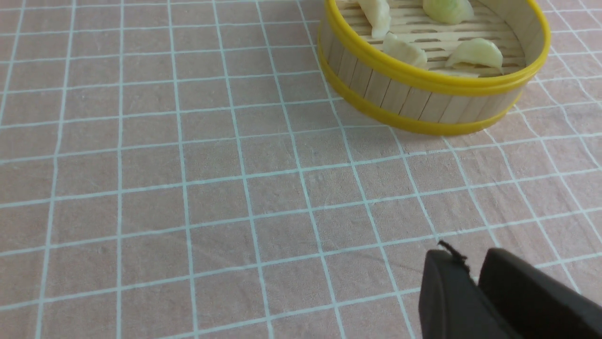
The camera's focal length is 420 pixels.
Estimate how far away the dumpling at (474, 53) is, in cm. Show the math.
Real span ≈ 2.7 cm
Edge pixels: (474, 64), (475, 38)
Span in pixels = √((475 − 474)² + (64 − 38)²) = 26 px
Distance = focal length × real span ÷ span in pixels = 420 × 2.7 ÷ 26 = 43.6 cm
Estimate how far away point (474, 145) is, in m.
0.423
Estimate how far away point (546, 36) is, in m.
0.415
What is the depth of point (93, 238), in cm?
31.4
